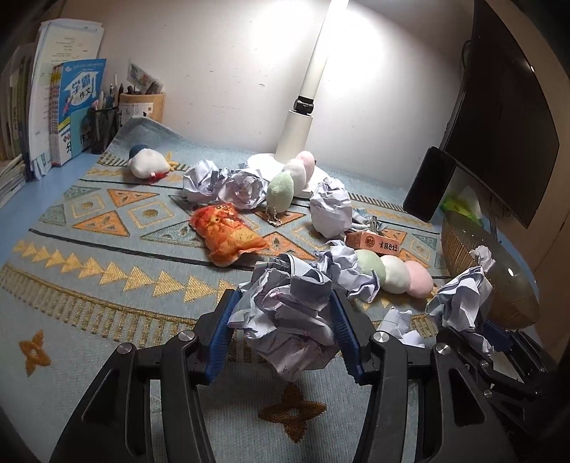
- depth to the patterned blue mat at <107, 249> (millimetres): 156
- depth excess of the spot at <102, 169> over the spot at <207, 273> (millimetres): 77
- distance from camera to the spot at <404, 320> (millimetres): 158
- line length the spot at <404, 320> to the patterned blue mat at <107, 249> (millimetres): 274
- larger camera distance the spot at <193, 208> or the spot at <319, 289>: spot at <193, 208>
